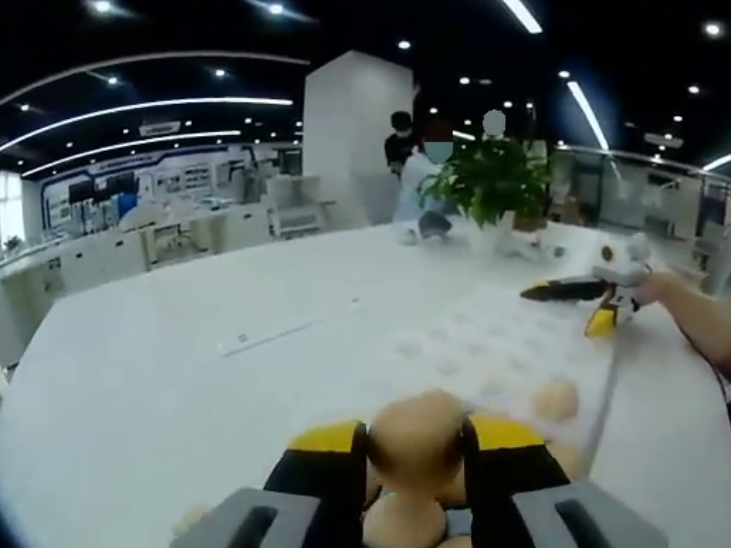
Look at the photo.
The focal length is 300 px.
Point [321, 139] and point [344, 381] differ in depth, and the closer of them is point [344, 381].
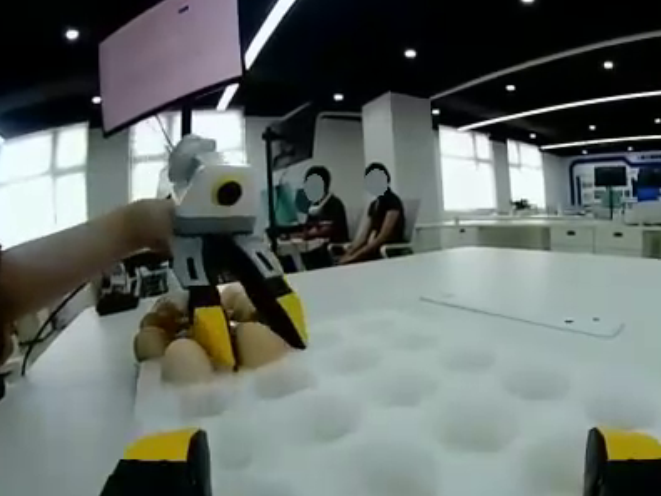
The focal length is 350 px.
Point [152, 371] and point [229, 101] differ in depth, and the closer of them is point [152, 371].
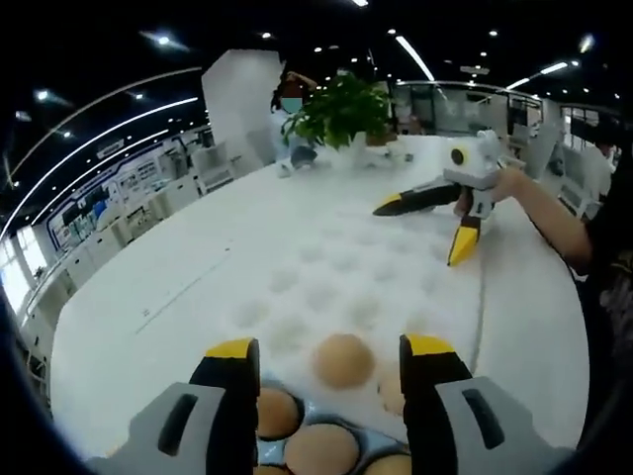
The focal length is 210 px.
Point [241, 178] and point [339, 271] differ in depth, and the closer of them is point [339, 271].
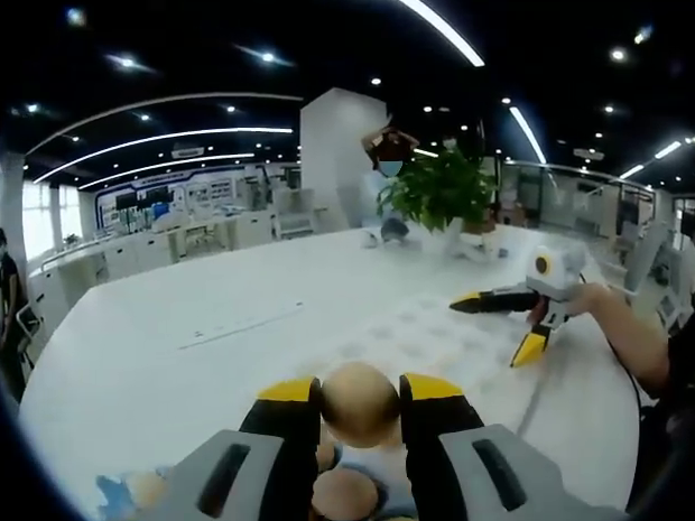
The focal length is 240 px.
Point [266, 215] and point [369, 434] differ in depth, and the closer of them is point [369, 434].
